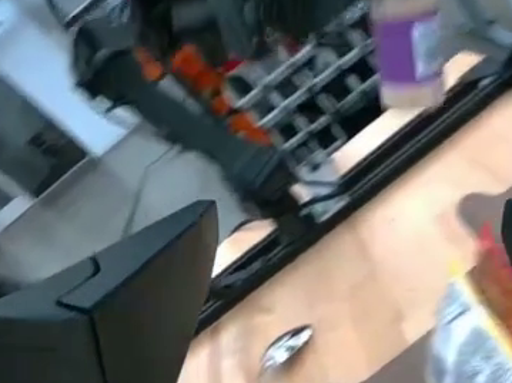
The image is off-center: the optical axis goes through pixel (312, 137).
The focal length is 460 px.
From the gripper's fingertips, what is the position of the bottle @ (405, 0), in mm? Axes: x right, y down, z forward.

(47, -106, 184)

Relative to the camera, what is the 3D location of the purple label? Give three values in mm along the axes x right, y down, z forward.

(60, -67, 304)

